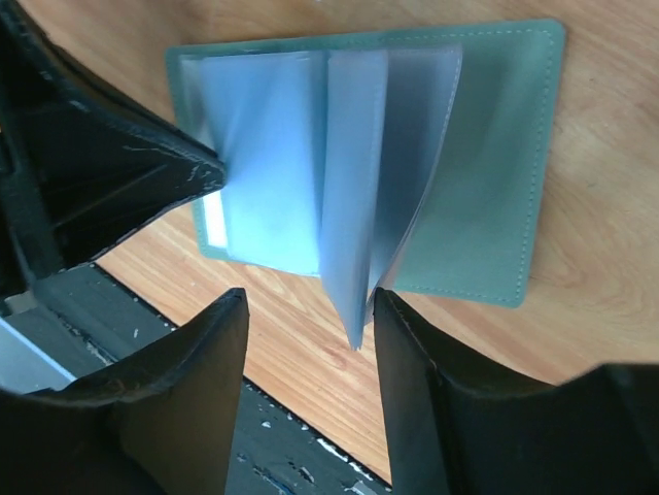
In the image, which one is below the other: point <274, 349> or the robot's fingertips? point <274, 349>
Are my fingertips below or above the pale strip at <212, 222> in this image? below
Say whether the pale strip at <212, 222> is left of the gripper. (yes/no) yes
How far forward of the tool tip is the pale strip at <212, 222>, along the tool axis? 0.071 m
